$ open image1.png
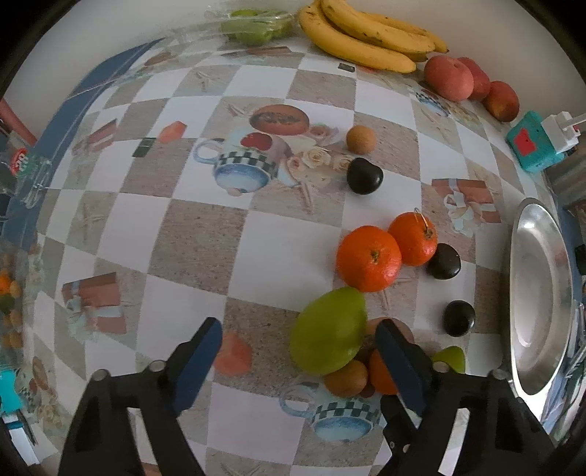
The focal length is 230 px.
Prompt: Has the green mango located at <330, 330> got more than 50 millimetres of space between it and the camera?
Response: Yes

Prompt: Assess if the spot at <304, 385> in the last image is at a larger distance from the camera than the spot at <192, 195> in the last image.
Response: No

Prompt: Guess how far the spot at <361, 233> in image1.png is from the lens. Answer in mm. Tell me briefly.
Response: Approximately 127 millimetres.

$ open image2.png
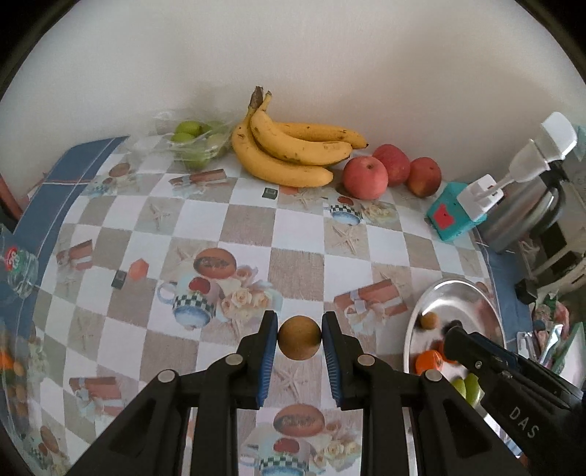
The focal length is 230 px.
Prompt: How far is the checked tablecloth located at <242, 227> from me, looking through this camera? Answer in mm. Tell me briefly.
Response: Looks like 287 millimetres.

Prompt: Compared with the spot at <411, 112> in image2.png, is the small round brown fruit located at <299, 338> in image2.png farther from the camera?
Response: No

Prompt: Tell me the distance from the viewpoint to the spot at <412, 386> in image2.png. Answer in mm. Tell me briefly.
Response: Somewhere near 62 millimetres.

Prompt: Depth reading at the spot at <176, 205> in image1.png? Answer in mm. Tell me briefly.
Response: 155 millimetres from the camera.

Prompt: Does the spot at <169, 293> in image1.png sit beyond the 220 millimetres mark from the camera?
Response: No

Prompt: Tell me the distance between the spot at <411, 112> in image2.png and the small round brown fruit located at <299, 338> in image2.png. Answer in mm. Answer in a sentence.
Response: My estimate is 455 millimetres.

